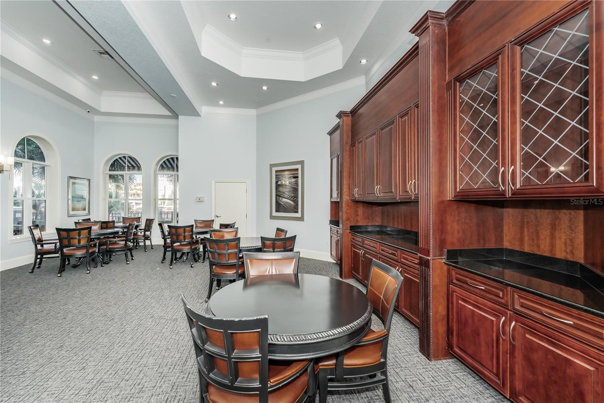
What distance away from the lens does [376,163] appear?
393 centimetres

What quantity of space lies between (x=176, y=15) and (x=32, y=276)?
5424mm

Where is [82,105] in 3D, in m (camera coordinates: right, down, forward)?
(-6.16, -2.69, 7.48)

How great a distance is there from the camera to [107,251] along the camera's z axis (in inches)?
239

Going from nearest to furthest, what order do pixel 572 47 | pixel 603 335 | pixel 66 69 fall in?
pixel 603 335, pixel 572 47, pixel 66 69

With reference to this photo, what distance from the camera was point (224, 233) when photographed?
4.48 metres

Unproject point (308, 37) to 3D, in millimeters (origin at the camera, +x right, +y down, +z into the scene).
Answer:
(122, -3209, 5223)

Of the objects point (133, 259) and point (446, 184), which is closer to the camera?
point (446, 184)

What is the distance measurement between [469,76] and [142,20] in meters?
4.37

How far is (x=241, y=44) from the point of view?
5.52 meters

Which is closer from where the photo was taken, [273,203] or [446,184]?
[446,184]

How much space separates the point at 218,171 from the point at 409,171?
19.6 ft

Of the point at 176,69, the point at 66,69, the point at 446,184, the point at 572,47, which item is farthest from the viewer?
the point at 66,69

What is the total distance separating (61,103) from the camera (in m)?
7.01

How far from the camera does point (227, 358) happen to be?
1146 millimetres

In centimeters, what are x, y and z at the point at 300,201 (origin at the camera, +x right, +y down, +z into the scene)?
(-3, 0, 695)

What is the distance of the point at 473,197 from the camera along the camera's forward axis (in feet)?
7.22

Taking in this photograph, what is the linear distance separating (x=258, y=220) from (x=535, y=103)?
6.85m

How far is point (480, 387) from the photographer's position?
2.06 meters

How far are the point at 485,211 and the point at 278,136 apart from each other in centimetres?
575

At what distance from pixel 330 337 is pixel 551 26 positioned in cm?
226

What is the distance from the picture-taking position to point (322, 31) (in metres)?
5.02

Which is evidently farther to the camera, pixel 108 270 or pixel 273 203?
pixel 273 203
